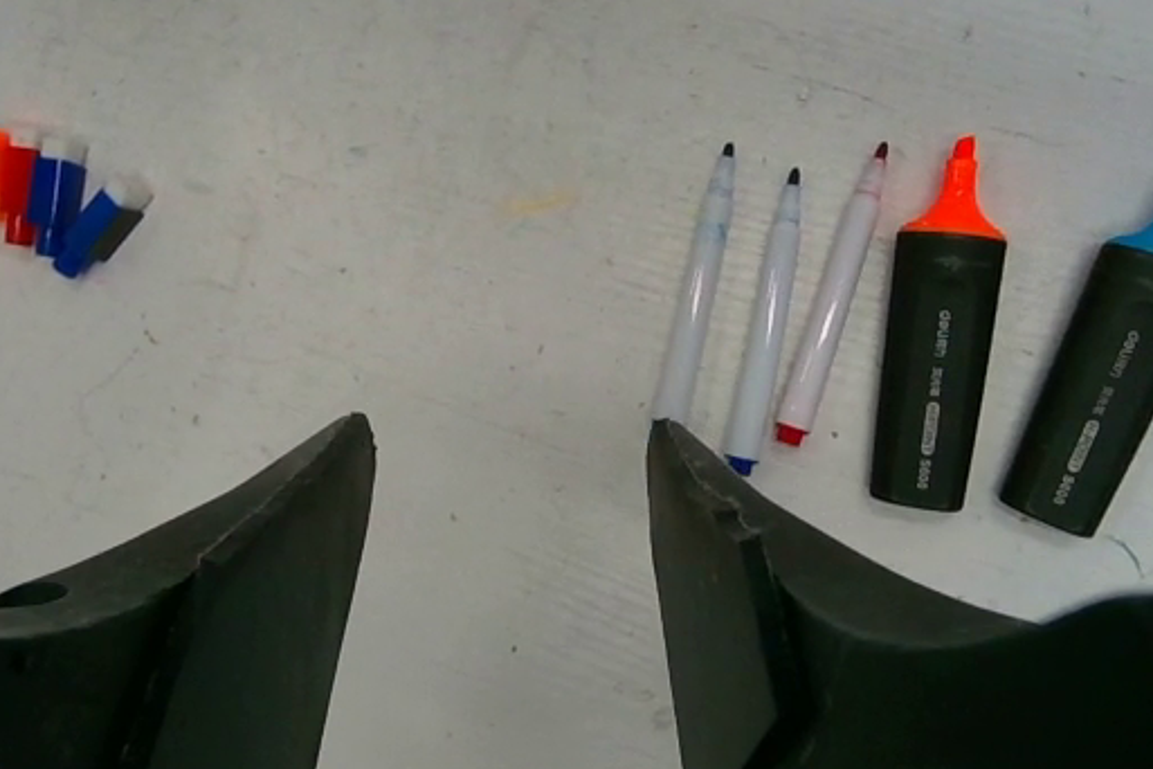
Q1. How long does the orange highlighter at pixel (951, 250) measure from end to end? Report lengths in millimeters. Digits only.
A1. 100

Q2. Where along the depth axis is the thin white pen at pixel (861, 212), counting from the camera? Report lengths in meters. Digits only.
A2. 0.243

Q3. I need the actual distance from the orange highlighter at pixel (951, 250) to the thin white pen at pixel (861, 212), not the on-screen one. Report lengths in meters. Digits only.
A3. 0.026

